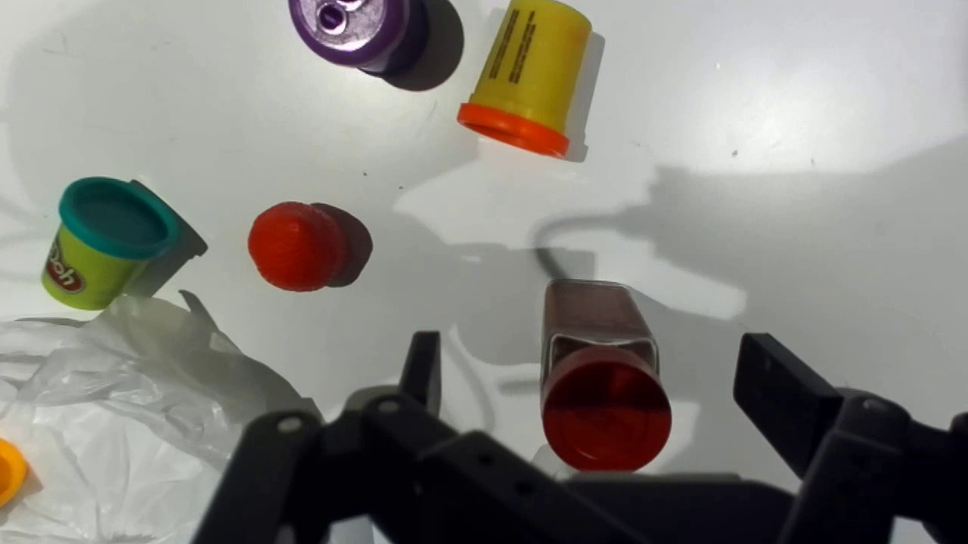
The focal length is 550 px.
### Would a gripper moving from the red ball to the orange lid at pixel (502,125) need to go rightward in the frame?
yes

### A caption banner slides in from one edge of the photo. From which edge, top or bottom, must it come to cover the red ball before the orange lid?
bottom

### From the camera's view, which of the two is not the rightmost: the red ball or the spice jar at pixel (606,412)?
the red ball

